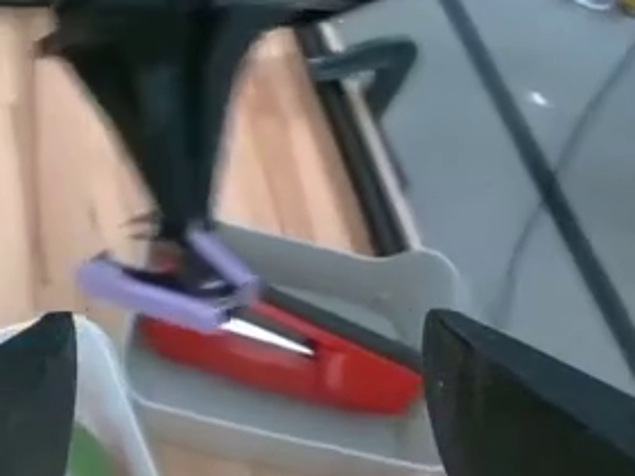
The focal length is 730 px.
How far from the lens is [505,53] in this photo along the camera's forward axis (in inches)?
84.58

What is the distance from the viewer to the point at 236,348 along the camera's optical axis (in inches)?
17.51

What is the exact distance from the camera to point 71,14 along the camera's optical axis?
211mm

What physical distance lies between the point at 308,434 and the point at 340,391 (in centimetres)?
3.4

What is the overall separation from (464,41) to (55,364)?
2.16 metres

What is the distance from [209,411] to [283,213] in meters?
0.17

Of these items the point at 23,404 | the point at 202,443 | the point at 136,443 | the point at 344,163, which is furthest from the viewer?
the point at 344,163

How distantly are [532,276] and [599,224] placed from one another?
0.918ft

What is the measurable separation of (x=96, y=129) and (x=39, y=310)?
0.15 metres

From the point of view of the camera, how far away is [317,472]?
0.45 meters

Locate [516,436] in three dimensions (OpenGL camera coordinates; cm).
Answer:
(2.2, -2.2, -8.7)

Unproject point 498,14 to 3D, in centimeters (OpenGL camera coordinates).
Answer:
(51.6, 65.5, -223.6)

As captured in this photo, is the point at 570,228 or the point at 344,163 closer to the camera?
the point at 344,163

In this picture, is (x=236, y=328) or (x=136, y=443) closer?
(x=136, y=443)

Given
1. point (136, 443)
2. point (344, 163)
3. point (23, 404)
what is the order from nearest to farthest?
point (23, 404) < point (136, 443) < point (344, 163)

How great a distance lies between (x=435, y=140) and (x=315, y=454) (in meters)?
1.54

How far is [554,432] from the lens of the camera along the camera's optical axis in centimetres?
8.0

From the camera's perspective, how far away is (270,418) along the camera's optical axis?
457mm

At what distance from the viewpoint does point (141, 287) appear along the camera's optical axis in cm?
22.3

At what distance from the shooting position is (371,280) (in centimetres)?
49.9

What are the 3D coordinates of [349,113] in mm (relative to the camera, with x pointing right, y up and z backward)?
(23, 102, -610)

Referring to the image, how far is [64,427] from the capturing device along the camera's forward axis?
0.09 m
